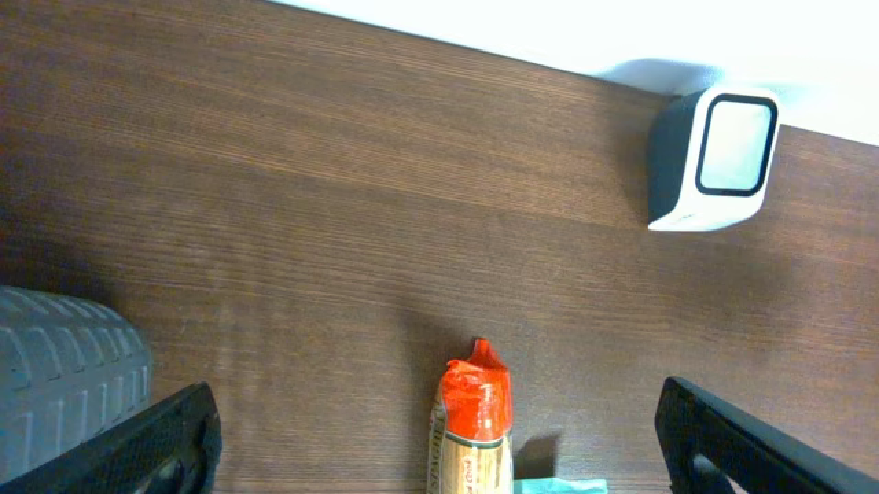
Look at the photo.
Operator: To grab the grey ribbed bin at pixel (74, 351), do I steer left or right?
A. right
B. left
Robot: B
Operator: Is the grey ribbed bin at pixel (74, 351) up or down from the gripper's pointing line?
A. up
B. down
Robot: B
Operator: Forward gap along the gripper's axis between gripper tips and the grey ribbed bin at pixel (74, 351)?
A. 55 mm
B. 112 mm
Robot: B
